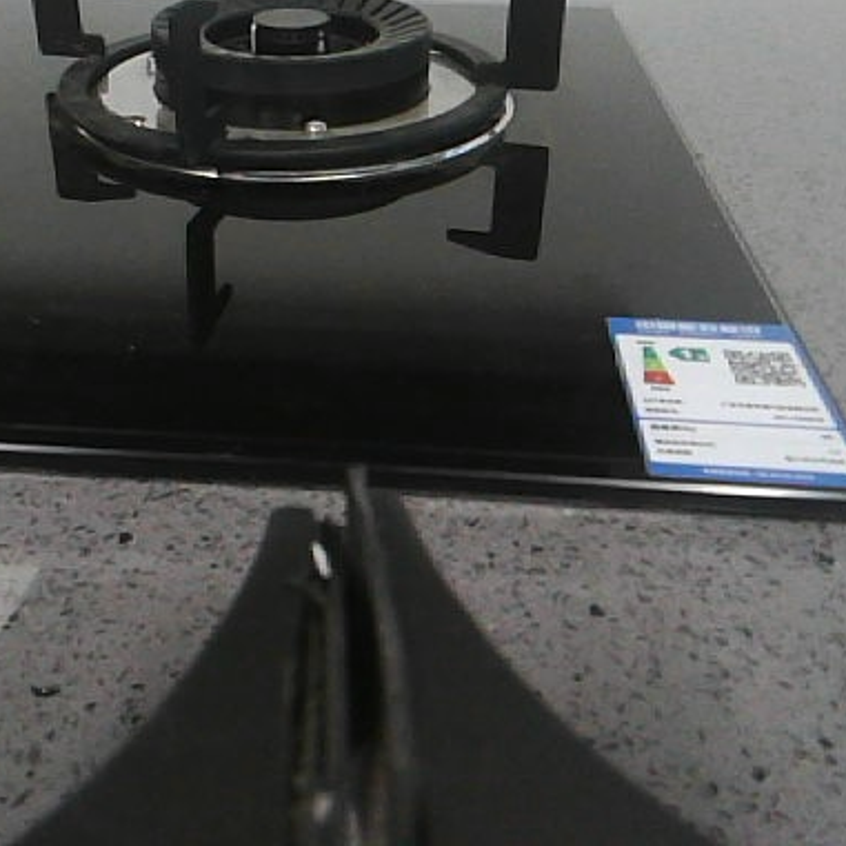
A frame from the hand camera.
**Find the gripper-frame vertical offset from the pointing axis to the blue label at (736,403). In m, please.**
down 0.042 metres

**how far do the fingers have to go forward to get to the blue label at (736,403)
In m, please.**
about 0.128 metres

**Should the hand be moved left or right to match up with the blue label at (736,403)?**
right

